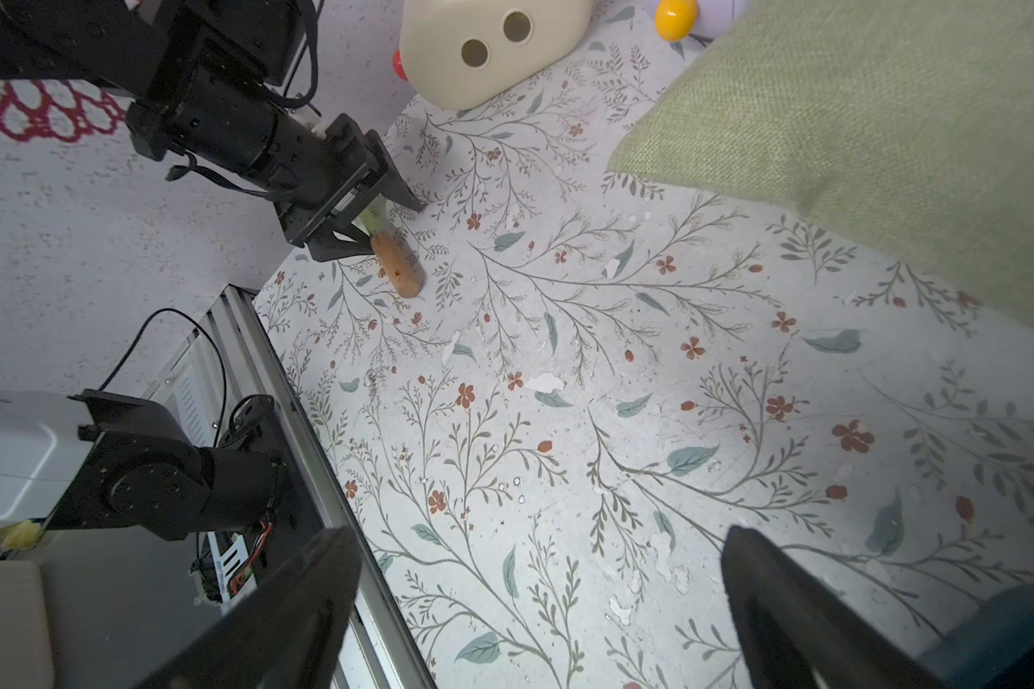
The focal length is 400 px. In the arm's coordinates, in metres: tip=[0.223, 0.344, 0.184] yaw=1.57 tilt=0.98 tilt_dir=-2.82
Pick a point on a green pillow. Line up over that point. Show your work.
Green pillow: pixel (908, 110)
Going straight down, the gripper lands at: (665, 541)
Offset right in the picture ~ 0.127 m
Offset up in the picture ~ 0.139 m
Picture right, in the arm's axes = (cos(yaw), sin(yaw)) = (cos(1.57), sin(1.57)) = (0.001, 1.000)
Picture up, in the arm's axes = (-sin(yaw), cos(yaw)) = (-1.000, 0.001)
Move = offset right * picture right + offset up * picture up = 0.127 * (0.001, 1.000) + 0.139 * (-1.000, 0.001) = (-0.139, 0.127) m
Goal = tip + move = (0.223, 0.344) + (-0.139, 0.127) = (0.084, 0.471) m
Distance to move = sqrt((-0.139)**2 + 0.127**2) = 0.188 m
Lined up before the move (within 0.02 m)? 0.188 >= 0.02, so no
